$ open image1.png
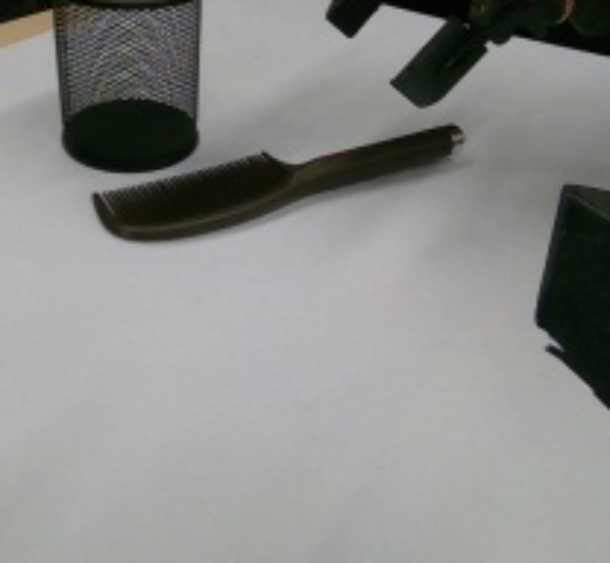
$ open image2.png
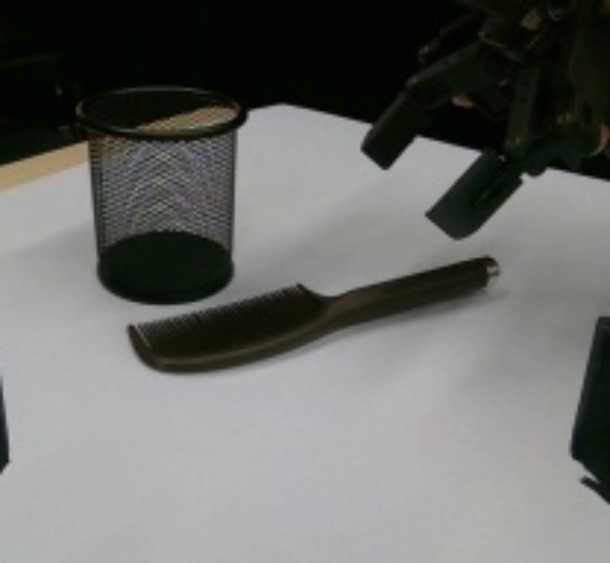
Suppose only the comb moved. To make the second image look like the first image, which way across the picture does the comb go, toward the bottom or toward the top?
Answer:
Toward the top
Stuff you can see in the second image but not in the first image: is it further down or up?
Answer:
Up
